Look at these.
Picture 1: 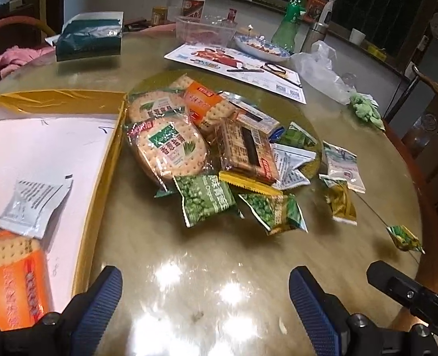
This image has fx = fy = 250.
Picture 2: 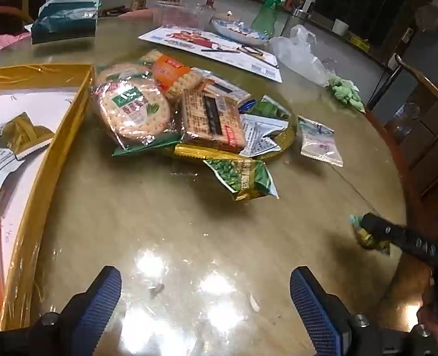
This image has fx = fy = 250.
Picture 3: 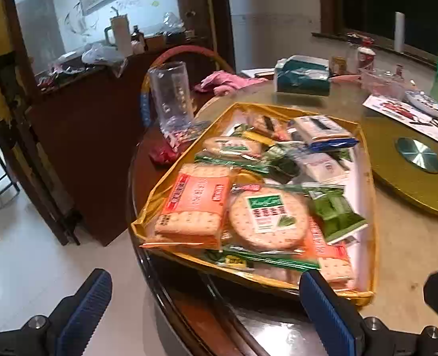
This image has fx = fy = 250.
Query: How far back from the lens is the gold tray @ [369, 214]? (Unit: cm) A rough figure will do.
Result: 22 centimetres
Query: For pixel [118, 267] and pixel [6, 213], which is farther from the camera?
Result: Pixel [6, 213]
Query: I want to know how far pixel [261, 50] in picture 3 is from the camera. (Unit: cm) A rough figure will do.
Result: 177 centimetres
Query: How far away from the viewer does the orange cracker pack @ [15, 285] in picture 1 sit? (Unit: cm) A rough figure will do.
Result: 11 centimetres
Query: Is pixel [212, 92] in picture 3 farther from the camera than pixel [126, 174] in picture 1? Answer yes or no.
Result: Yes
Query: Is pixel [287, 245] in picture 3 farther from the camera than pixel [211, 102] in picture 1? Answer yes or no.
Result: No
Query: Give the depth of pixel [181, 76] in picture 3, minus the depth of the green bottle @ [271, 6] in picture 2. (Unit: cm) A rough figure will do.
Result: -22 centimetres
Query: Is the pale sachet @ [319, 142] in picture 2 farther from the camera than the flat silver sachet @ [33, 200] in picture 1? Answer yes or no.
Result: Yes
